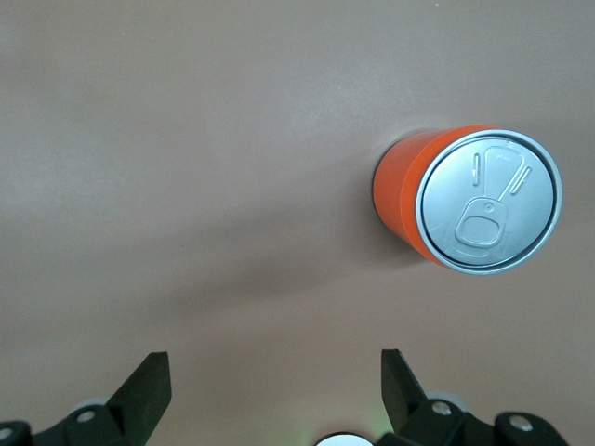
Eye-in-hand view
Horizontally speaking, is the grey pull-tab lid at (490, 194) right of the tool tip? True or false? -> True.
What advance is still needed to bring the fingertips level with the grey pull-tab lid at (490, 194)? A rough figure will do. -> 24 cm.
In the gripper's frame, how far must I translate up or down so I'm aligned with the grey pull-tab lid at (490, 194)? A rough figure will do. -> 7 cm up.
